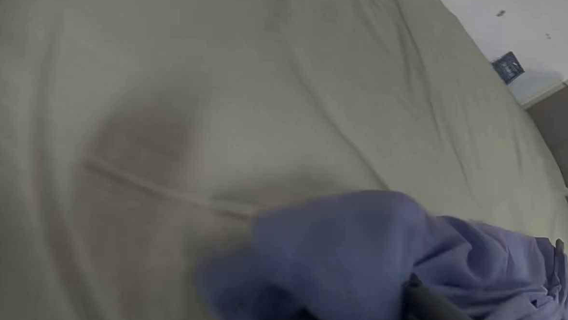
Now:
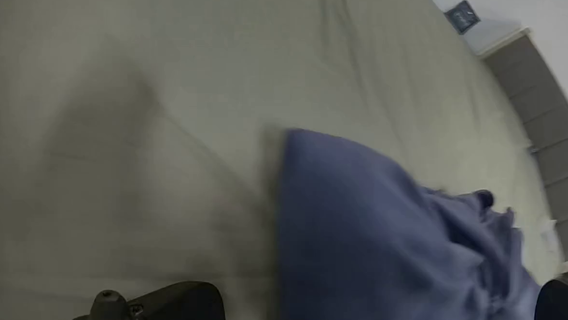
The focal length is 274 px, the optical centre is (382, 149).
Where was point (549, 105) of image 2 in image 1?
out of view
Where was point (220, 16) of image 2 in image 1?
[361, 80]
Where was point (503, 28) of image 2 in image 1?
[545, 79]
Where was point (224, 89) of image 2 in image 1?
[371, 129]
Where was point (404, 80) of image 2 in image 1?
[464, 129]
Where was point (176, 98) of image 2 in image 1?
[350, 132]
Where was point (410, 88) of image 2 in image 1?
[468, 136]
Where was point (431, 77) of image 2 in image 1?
[483, 127]
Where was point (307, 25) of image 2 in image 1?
[405, 88]
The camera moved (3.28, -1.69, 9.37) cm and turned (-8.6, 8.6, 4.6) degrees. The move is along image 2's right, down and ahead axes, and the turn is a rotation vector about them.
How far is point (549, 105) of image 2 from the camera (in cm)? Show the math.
Match in image 1: out of view, so can't triangulate
Depth: about 113.7 cm
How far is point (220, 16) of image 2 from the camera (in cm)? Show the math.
Match in image 1: (361, 80)
Lens distortion: too large to triangulate
Depth: about 12.6 cm
